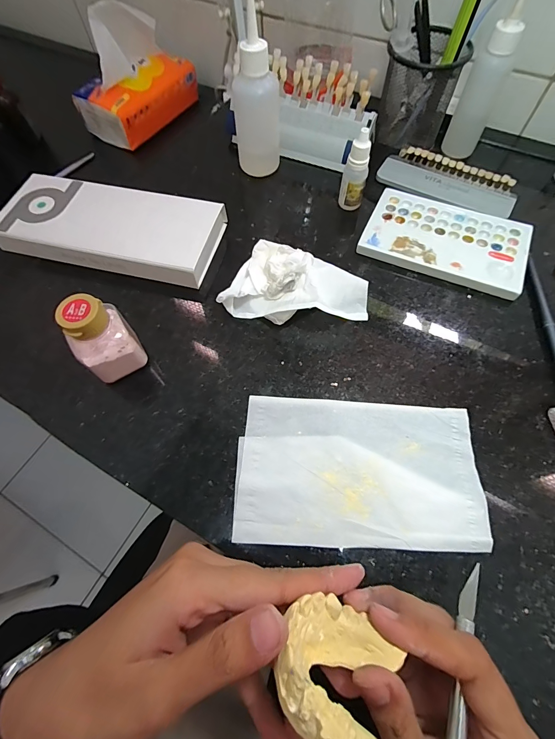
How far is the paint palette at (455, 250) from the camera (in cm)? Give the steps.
Opposite edges: (366, 223), (527, 265)
Real span ≈ 16.7 cm
Apparent span = √((527 - 366)² + (265 - 223)²) = 166 px
Focal length ≈ 340 px
Distance from the camera = focal length × real span / apparent span = 340 × 16.7 / 166 = 34.2 cm
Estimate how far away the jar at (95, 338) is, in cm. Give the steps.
Opposite edges: (75, 294), (123, 377)
Real span ≈ 7.5 cm
Apparent span = √((123 - 75)² + (377 - 294)²) = 96 px
Distance from the camera = focal length × real span / apparent span = 340 × 7.5 / 96 = 26.6 cm
